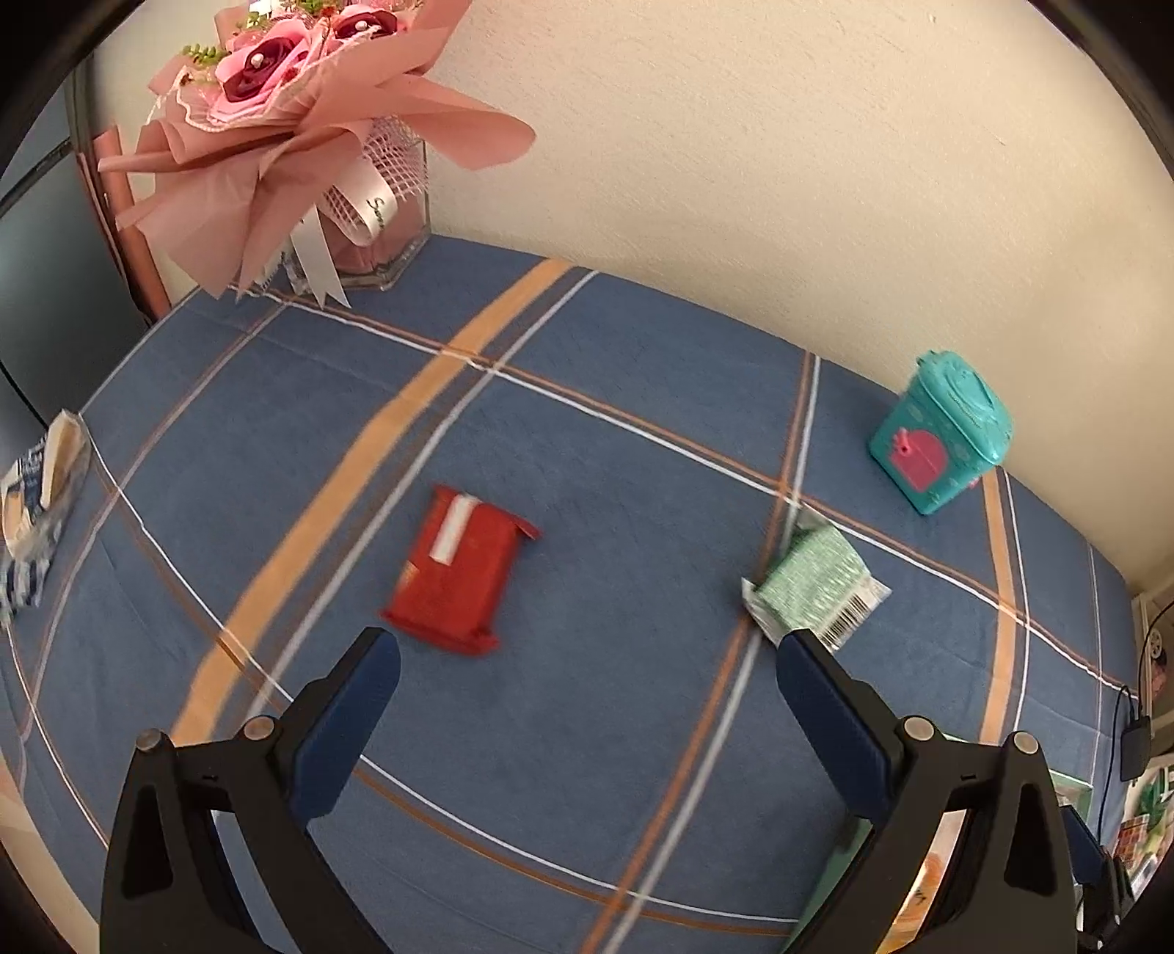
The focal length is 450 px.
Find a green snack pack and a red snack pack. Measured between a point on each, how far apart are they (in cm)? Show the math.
Green snack pack: at (815, 588), depth ≈ 19.1 cm
Red snack pack: at (456, 569), depth ≈ 18.7 cm
Offset across the image ≈ 16.5 cm
Depth offset = 19.1 - 18.7 = 0.4 cm
Distance = sqrt(offset across the image^2 + depth offset^2) = sqrt(16.5^2 + 0.4^2) = 16.5 cm
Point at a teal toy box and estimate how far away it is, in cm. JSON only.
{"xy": [943, 434], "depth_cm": 21.0}
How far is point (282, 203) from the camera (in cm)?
17.6
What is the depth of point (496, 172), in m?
0.334
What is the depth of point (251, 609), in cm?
18.5
